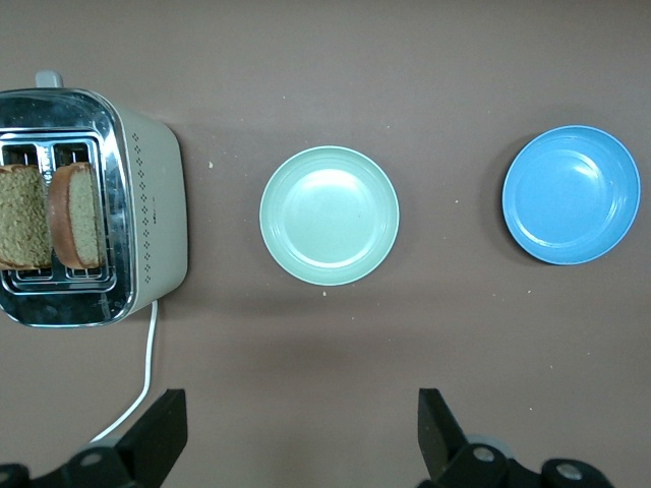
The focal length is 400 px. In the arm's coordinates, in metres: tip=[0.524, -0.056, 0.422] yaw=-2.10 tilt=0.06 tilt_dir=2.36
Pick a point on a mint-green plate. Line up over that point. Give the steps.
Mint-green plate: at (329, 207)
Going straight down, the gripper lands at: (326, 247)
Error right in the picture ≈ 0.004 m
Error up in the picture ≈ 0.058 m
Picture right, in the arm's axes = (cos(yaw), sin(yaw)) = (cos(-2.10), sin(-2.10)) = (-0.505, -0.863)
Picture up, in the arm's axes = (-sin(yaw), cos(yaw)) = (0.863, -0.505)
Move = error right × picture right + error up × picture up = 0.004 × (-0.505, -0.863) + 0.058 × (0.863, -0.505) = (0.048, -0.033) m
Target = tip + move = (0.524, -0.056) + (0.048, -0.033) = (0.572, -0.089) m
Distance to move = √(0.048² + (-0.033)²) = 0.058 m
Lined up before the move (within 0.02 m)? 0.058 ≥ 0.02, so no
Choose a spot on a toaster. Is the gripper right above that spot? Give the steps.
Toaster: at (55, 126)
Going straight down, the gripper lands at: (326, 247)
Error right in the picture ≈ -0.263 m
Error up in the picture ≈ 0.154 m
Picture right, in the arm's axes = (cos(yaw), sin(yaw)) = (cos(-2.10), sin(-2.10)) = (-0.505, -0.863)
Picture up, in the arm's axes = (-sin(yaw), cos(yaw)) = (0.863, -0.505)
Move = error right × picture right + error up × picture up = -0.263 × (-0.505, -0.863) + 0.154 × (0.863, -0.505) = (0.266, 0.149) m
Target = tip + move = (0.524, -0.056) + (0.266, 0.149) = (0.790, 0.093) m
Distance to move = √(0.266² + 0.149²) = 0.305 m
Lined up (within 0.02 m)? 0.305 ≥ 0.02, so no
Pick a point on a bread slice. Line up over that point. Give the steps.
Bread slice: at (77, 246)
Going straight down, the gripper lands at: (326, 247)
Error right in the picture ≈ -0.231 m
Error up in the picture ≈ 0.038 m
Picture right, in the arm's axes = (cos(yaw), sin(yaw)) = (cos(-2.10), sin(-2.10)) = (-0.505, -0.863)
Picture up, in the arm's axes = (-sin(yaw), cos(yaw)) = (0.863, -0.505)
Move = error right × picture right + error up × picture up = -0.231 × (-0.505, -0.863) + 0.038 × (0.863, -0.505) = (0.149, 0.180) m
Target = tip + move = (0.524, -0.056) + (0.149, 0.180) = (0.673, 0.124) m
Distance to move = √(0.149² + 0.180²) = 0.234 m
Lined up before the move (within 0.02 m)? 0.234 ≥ 0.02, so no
